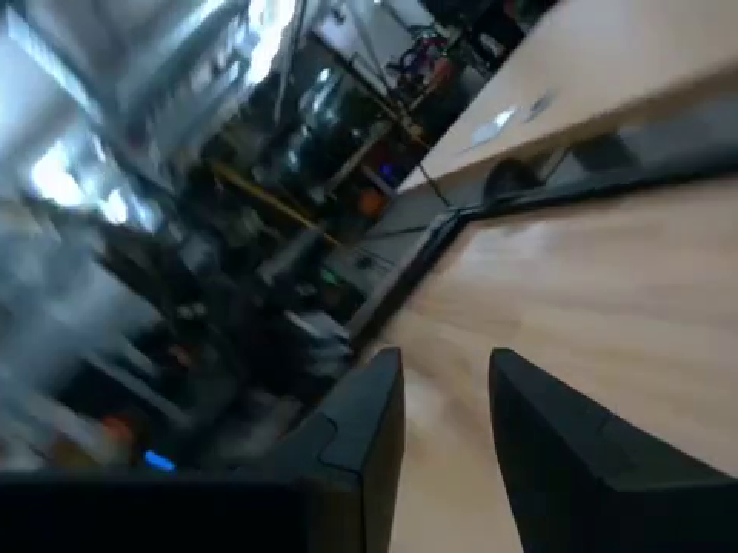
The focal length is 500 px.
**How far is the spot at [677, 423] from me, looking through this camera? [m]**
About 0.26 metres.

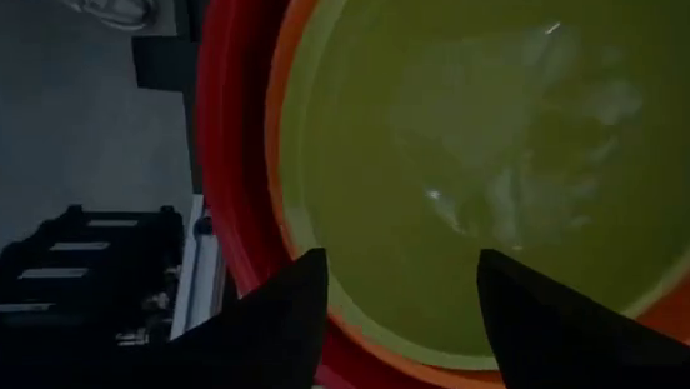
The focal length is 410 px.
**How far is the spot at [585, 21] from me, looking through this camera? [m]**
About 0.16 metres.

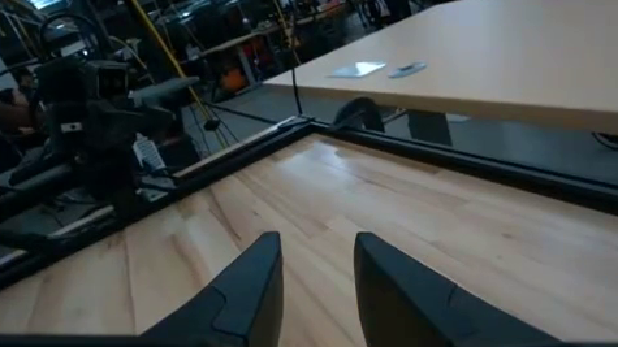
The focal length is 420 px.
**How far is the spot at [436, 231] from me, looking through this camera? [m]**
About 0.41 metres.

